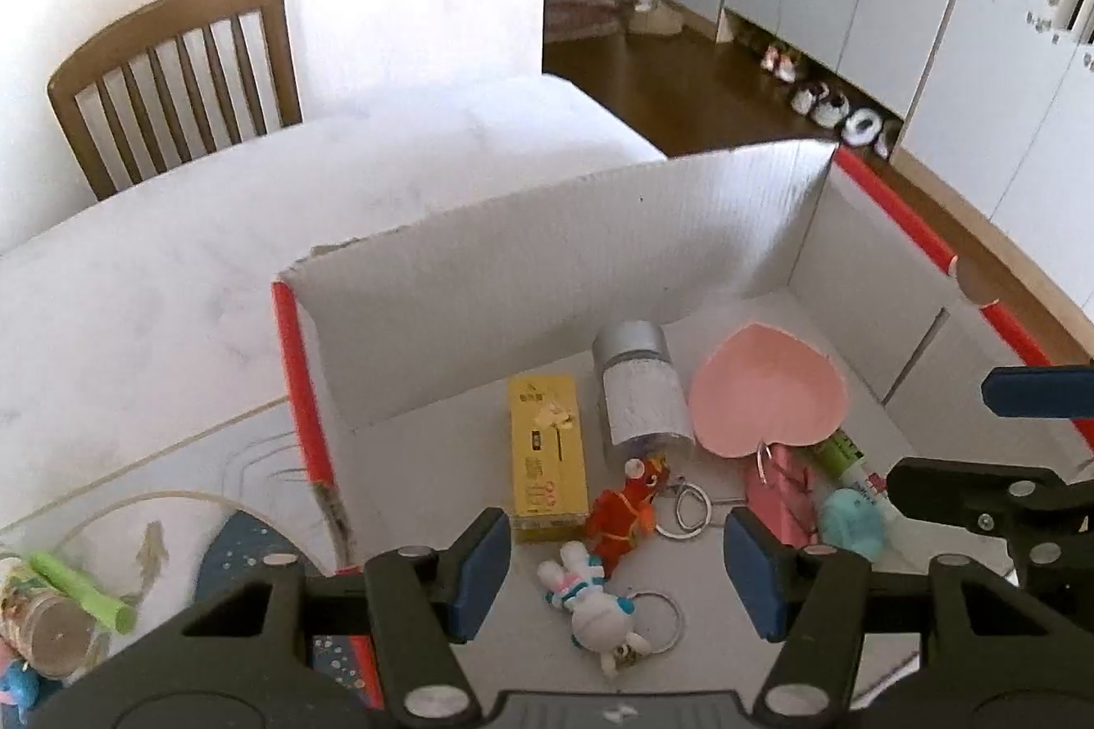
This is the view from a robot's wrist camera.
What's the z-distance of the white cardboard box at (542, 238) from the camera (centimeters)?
About 26.1 centimeters from the camera.
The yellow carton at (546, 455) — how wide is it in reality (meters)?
I'd say 0.030 meters.
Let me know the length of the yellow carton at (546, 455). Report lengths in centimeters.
close to 7.5 centimeters
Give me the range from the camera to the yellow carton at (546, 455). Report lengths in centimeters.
That's 25.5 centimeters.
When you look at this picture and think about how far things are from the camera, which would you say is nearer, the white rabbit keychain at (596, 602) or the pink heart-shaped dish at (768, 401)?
Looks like the white rabbit keychain.
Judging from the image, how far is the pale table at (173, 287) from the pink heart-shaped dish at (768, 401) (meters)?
Roughly 0.383 meters in a straight line.
